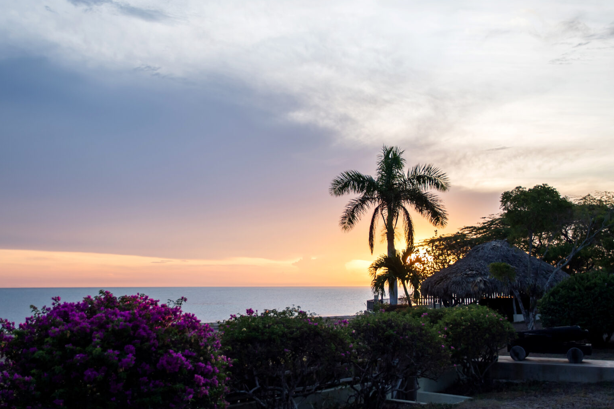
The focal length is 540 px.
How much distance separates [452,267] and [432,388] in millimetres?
19540

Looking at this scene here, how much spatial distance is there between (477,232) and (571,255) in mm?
21437

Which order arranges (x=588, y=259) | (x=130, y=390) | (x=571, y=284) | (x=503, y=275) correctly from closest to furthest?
(x=130, y=390), (x=571, y=284), (x=503, y=275), (x=588, y=259)

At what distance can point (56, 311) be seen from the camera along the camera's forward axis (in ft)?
16.3

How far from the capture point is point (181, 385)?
4.69 metres

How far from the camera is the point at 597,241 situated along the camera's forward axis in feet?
114

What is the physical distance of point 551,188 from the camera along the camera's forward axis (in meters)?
35.4

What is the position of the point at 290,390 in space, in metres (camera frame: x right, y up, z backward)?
(-0.20, -2.23, -6.34)

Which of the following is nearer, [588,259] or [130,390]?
[130,390]

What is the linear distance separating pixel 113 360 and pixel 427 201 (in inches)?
900

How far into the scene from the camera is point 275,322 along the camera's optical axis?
636cm

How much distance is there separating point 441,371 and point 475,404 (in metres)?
1.69

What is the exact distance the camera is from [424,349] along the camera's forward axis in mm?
7303

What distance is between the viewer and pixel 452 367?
9.15m

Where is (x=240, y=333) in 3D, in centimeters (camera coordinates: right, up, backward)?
(-77, -149, -612)

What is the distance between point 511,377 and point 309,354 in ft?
22.1

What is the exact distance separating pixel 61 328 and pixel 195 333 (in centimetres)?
122

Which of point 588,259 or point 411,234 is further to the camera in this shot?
point 588,259

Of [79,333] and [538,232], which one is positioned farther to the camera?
[538,232]

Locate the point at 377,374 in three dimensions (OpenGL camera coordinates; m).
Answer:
(0.96, -2.33, -7.31)

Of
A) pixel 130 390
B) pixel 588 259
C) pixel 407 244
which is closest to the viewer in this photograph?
pixel 130 390

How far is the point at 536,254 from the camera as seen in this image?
37.5 metres

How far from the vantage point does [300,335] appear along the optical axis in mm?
6231
